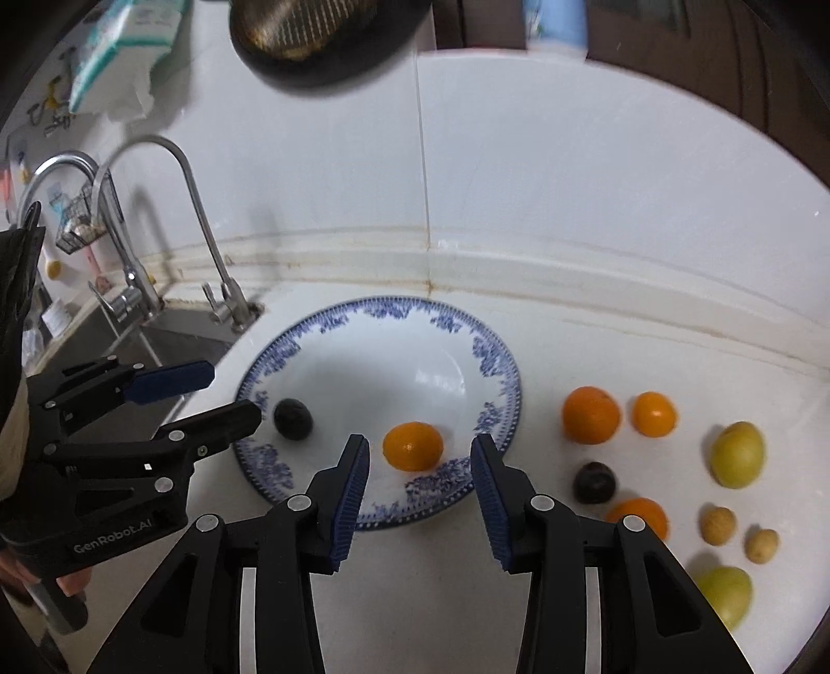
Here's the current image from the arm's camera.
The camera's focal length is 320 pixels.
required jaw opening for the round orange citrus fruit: 3.5 cm
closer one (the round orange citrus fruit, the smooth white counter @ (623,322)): The round orange citrus fruit
